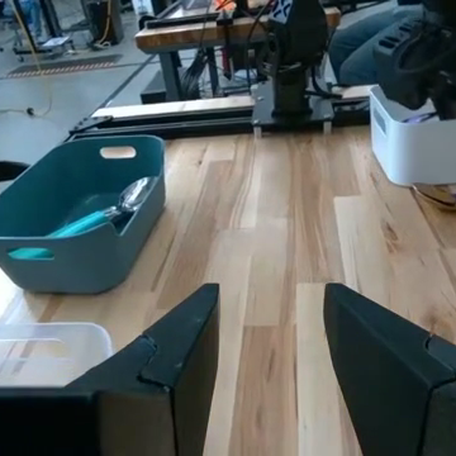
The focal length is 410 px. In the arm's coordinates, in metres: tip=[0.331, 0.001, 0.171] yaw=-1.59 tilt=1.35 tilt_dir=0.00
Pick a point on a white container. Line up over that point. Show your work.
White container: pixel (449, 151)
Spot straight below the gripper: below the image
Gap right in the image ≈ 0.203 m
Gap up in the image ≈ 0.332 m
Image right, in the arm's axes = (cos(yaw), sin(yaw)) = (cos(-1.59), sin(-1.59)) = (-0.019, -1.000)
Image up, in the arm's axes = (-sin(yaw), cos(yaw)) = (1.000, -0.019)
Move = gap right * image right + gap up * image up = 0.203 * (-0.019, -1.000) + 0.332 * (1.000, -0.019) = (0.328, -0.209) m
Goal = tip + move = (0.331, 0.001) + (0.328, -0.209) = (0.659, -0.208) m
Length of the move = sqrt(0.328^2 + (-0.209)^2) = 0.389 m
Lined up to begin with (within 0.02 m)? 0.389 >= 0.02, so no
